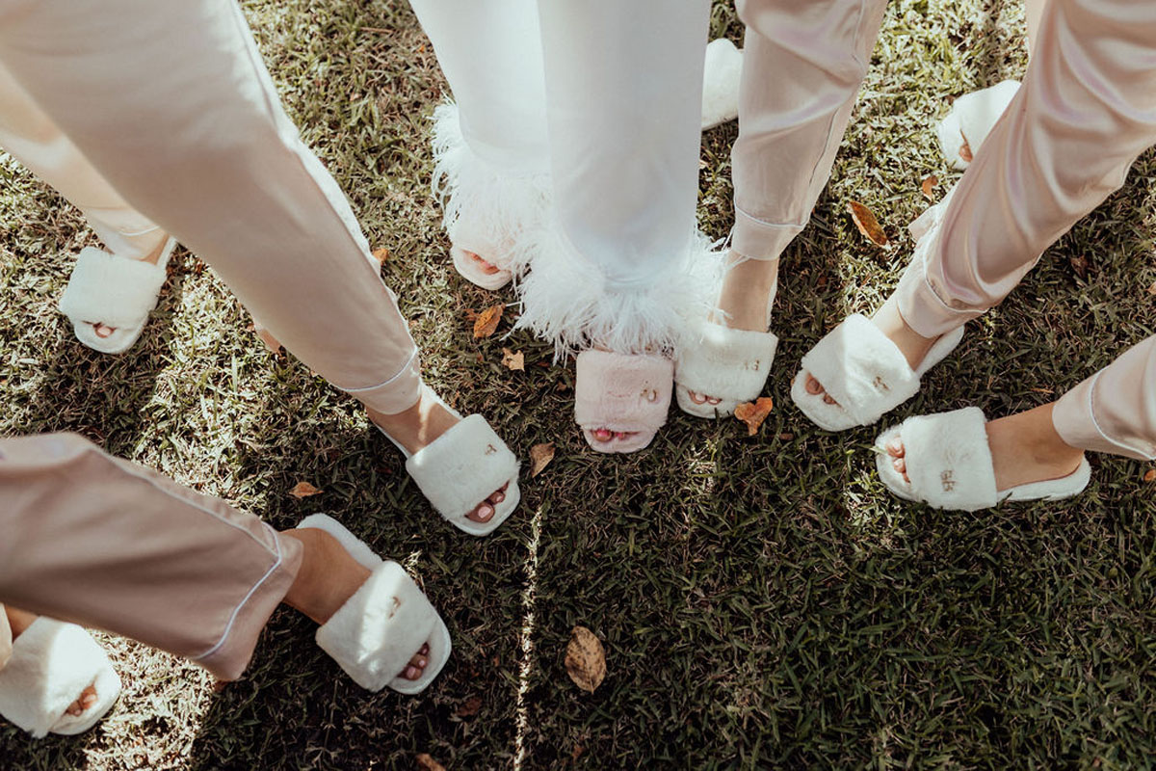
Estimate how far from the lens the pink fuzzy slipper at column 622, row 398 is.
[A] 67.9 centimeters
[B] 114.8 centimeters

B

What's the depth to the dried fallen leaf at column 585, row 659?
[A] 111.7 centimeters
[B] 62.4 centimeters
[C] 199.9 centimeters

A

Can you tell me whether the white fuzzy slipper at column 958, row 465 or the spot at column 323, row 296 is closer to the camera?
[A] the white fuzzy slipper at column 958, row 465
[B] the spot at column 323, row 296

B

